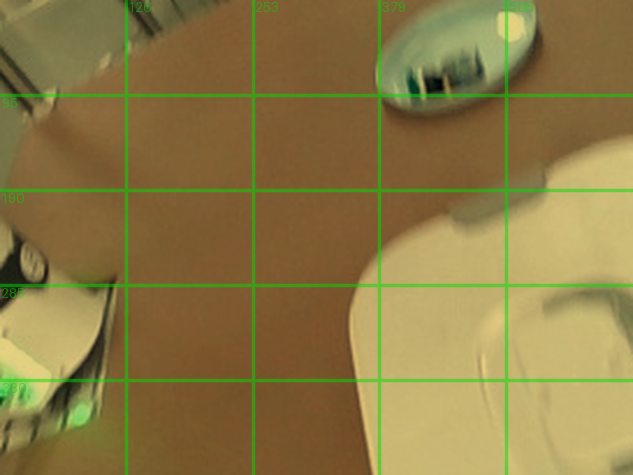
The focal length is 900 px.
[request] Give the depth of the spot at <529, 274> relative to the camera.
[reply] approximately 559 mm
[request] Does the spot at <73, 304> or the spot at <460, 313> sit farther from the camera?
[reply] the spot at <73, 304>
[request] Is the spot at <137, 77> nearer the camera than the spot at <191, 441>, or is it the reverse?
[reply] the spot at <191, 441>
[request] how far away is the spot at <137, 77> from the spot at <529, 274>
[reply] approximately 974 mm
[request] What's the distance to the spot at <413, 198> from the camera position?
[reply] approximately 884 mm
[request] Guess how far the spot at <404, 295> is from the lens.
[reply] approximately 595 mm
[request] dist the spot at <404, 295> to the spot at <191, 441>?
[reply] approximately 303 mm
